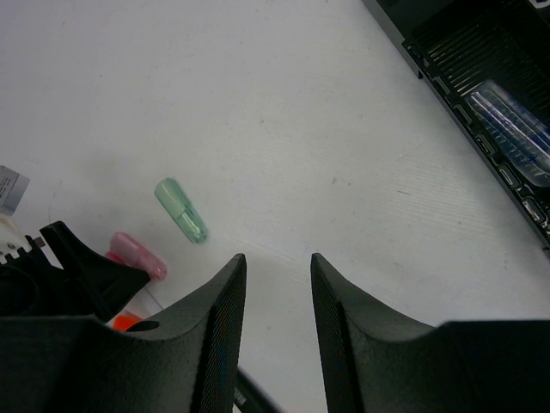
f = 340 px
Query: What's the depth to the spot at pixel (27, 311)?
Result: 10.1 in
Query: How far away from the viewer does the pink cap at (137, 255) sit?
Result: 15.2 in
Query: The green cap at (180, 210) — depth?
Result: 14.7 in
